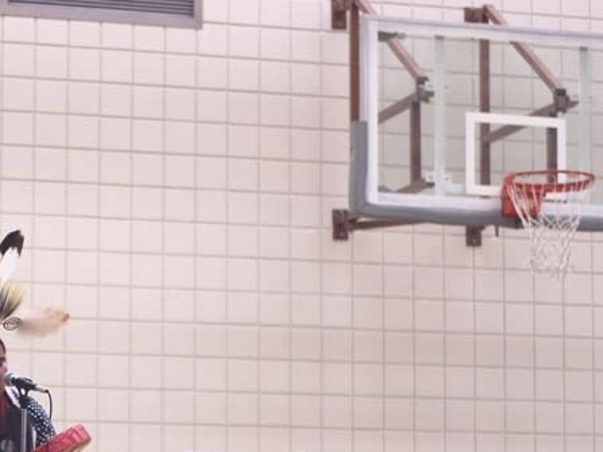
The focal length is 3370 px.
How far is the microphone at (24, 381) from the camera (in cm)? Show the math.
Opposite edges: (6, 379), (48, 390)
Actual span across the view: about 14.4 cm
Apparent span = sqrt((48 - 6)^2 + (390 - 379)^2) = 43 px
Depth = focal length * actual span / apparent span = 3370 * 14.4 / 43 = 1128.6 cm
